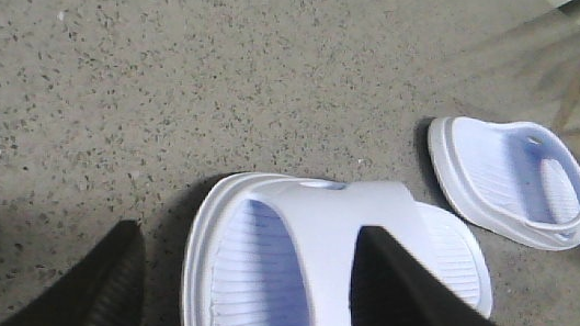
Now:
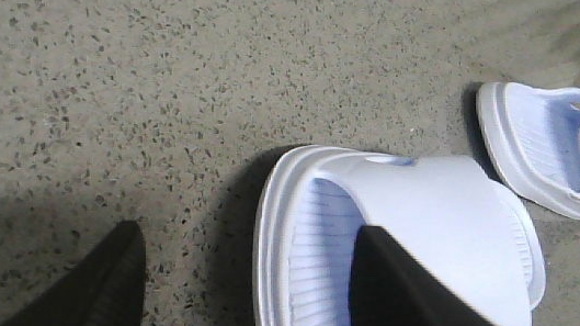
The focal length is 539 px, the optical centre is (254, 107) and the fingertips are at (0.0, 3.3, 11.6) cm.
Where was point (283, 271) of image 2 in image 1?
[206, 281]
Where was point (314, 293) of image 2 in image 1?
[244, 305]
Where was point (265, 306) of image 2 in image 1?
[189, 312]
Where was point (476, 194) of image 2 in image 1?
[402, 215]
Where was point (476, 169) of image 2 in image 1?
[404, 193]
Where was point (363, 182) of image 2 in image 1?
[293, 204]
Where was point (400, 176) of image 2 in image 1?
[331, 198]
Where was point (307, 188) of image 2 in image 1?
[239, 209]
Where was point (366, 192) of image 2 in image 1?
[295, 213]
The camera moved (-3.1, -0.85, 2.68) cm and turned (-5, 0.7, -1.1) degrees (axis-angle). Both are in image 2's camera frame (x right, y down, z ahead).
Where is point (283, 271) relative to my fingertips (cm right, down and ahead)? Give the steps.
In image 1: (206, 281)
Lens distortion: small
Without the rotation = (206, 281) rotated by (5, -0.7, 1.1) degrees = (198, 230)
Parallax in x = 198 - 283 = -85 px
Pixels from centre = 198 - 254 = -56 px
Depth = (focal length * move right - pixels from centre * move ahead) / parallax = (539 * (-3.1) - (-56) * 2.68) / (-85) = (-1670.9 - (-150.08)) / (-85) = -1520.82 / (-85) = 17.9 cm
Right of the camera = (x - centre x) * depth / focal length = (283 - 254) * 17.9 / 539 = 1.0 cm
Down from the camera = (y - centre y) * depth / focal length = (271 - 107) * 17.9 / 539 = 5.4 cm
From the fingertips = (right, down, depth) - fingertips = (1.0, 5.4, 17.9) - (0.0, 3.3, 11.6) = (1.0, 2.1, 6.3) cm
Between the fingers? no
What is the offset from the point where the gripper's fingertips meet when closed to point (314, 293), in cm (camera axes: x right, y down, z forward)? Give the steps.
In image 1: (244, 305)
Lens distortion: small
Without the rotation = (244, 305) rotated by (5, -0.7, 1.1) degrees = (235, 253)
Parallax in x = 235 - 314 = -79 px
Pixels from centre = 235 - 254 = -19 px
Depth = (focal length * move right - pixels from centre * move ahead) / parallax = (539 * (-3.1) - (-19) * 2.68) / (-79) = (-1670.9 - (-50.92)) / (-79) = -1619.98 / (-79) = 20.5 cm
Right of the camera = (x - centre x) * depth / focal length = (314 - 254) * 20.5 / 539 = 2.3 cm
Down from the camera = (y - centre y) * depth / focal length = (293 - 107) * 20.5 / 539 = 7.1 cm
From the fingertips = (right, down, depth) - fingertips = (2.3, 7.1, 20.5) - (0.0, 3.3, 11.6) = (2.3, 3.8, 8.9) cm
Between the fingers? no
